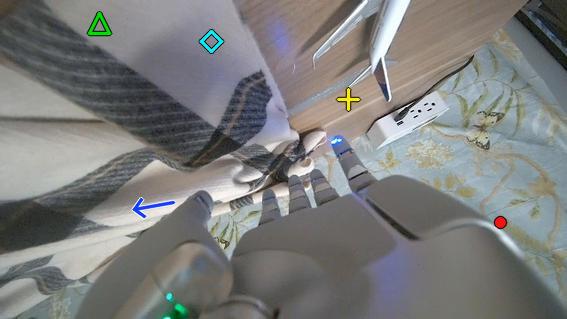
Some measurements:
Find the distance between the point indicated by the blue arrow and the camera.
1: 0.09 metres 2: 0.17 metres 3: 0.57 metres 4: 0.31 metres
2
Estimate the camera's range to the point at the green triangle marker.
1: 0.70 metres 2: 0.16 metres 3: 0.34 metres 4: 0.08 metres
4
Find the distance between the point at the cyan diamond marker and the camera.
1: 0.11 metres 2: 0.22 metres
1
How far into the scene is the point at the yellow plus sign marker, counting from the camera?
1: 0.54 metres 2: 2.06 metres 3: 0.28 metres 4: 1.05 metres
3
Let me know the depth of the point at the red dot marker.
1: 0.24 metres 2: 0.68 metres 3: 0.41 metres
3
